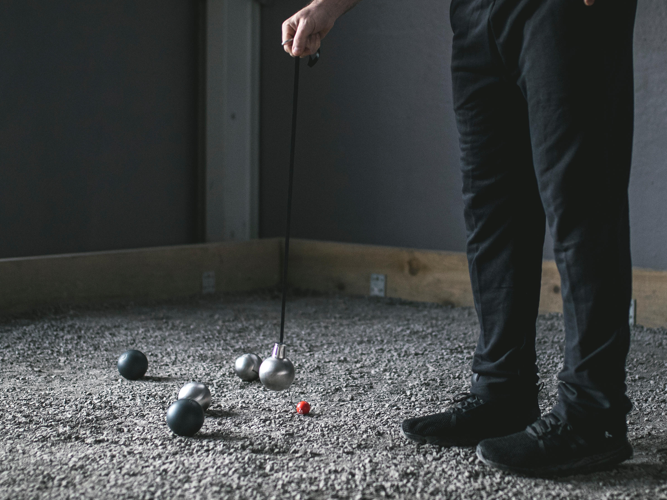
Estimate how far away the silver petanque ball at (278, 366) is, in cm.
209.6
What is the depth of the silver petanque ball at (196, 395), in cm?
199.5
